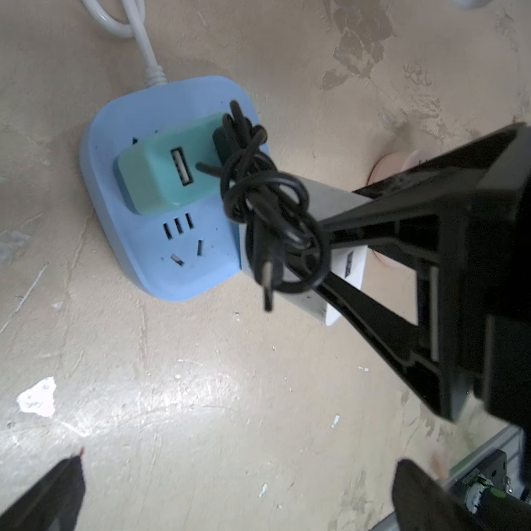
### Sideways adjustment for the teal plug at (162, 178) in millimetres? Leave out the unit. Positive means right.
-32

### I need to point straight at the blue square power strip at (175, 250). How much left/right, how much up/down in millimetres? Leave out the unit. Count right and up as positive.
-34, 7

### How far must the jaws travel forward to reach the level of the teal plug at (162, 178) in millimetres? Leave out the unit.
69

